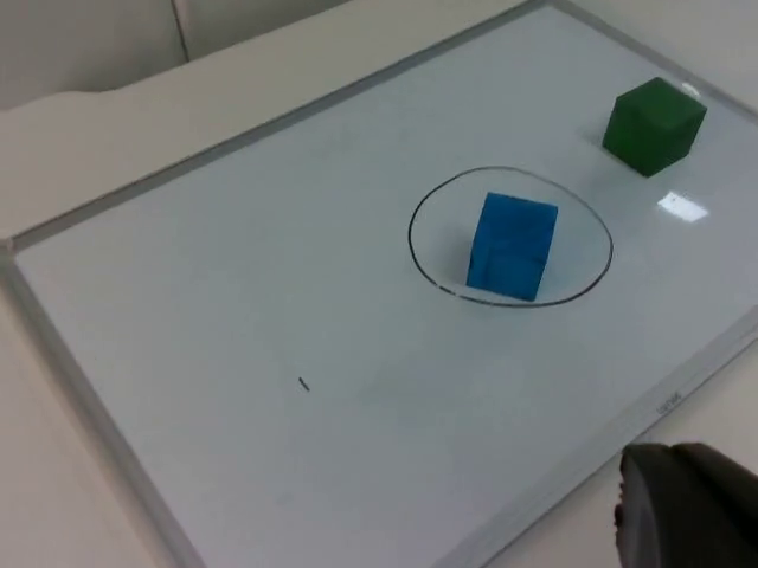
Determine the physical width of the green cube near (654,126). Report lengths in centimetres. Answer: Maybe 7.3 centimetres.
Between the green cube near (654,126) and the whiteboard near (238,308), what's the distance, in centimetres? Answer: 33.6 centimetres
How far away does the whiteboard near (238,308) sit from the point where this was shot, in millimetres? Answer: Its depth is about 498 millimetres.
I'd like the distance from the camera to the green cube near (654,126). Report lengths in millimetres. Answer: I'd estimate 550 millimetres.
